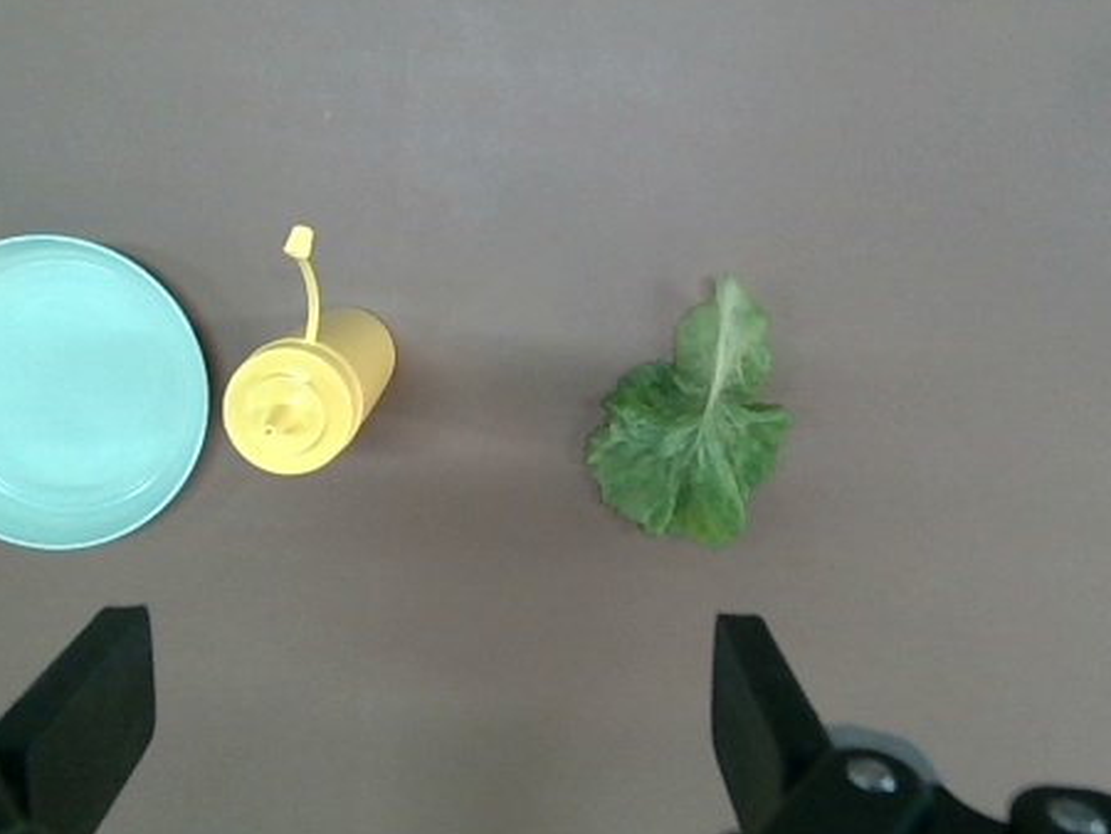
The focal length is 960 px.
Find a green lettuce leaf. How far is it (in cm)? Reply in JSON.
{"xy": [694, 430], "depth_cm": 59.5}
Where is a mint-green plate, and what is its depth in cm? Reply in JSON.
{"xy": [50, 393], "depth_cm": 60.5}
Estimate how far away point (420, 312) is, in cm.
60.8
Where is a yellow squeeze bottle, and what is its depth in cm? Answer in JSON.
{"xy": [304, 398], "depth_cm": 43.8}
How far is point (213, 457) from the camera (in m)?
0.618
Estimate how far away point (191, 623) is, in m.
0.629
